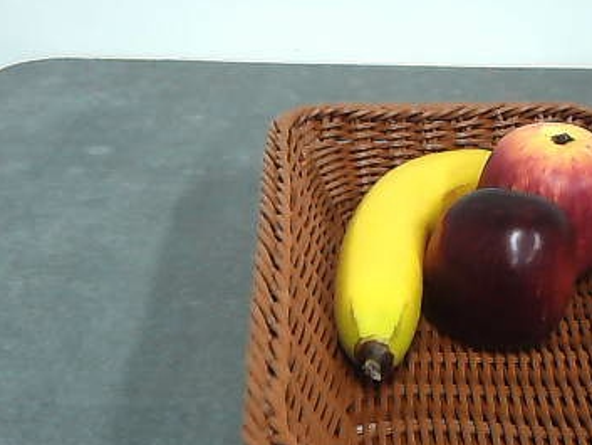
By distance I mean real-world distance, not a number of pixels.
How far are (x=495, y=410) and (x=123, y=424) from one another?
5.75 inches

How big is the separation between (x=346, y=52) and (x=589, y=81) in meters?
0.226

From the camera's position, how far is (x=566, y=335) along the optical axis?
0.330 m

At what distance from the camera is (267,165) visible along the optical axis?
369 millimetres

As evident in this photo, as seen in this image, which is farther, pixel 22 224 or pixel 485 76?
pixel 485 76

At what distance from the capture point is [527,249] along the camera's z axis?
0.968 feet

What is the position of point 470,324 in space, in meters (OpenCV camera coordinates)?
(0.072, 0.042, 0.308)

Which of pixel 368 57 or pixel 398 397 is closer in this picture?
pixel 398 397

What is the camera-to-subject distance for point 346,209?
0.434 meters

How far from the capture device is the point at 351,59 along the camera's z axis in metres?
0.739

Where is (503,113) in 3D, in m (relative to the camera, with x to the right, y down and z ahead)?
(0.119, -0.062, 0.434)

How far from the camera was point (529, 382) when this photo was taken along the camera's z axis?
305 mm

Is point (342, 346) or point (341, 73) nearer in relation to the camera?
point (342, 346)

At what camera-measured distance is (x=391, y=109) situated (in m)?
0.439

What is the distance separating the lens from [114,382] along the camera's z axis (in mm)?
324

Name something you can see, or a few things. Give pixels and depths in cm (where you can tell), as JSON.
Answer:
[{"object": "wicker basket", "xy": [312, 444]}, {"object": "orange-red fruit", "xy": [562, 173], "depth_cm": 33.4}, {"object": "banana", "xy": [386, 259], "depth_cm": 31.6}, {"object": "dark red-purple fruit", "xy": [503, 267], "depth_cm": 29.5}]

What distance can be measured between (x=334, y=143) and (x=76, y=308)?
0.165 metres

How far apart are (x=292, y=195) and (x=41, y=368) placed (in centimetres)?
13.2
